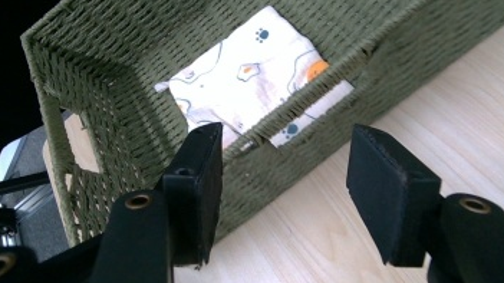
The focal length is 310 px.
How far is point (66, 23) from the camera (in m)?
0.332
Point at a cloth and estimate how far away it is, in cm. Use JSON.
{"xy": [259, 66], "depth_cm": 32.2}
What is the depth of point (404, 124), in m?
0.275
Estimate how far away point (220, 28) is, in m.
0.385
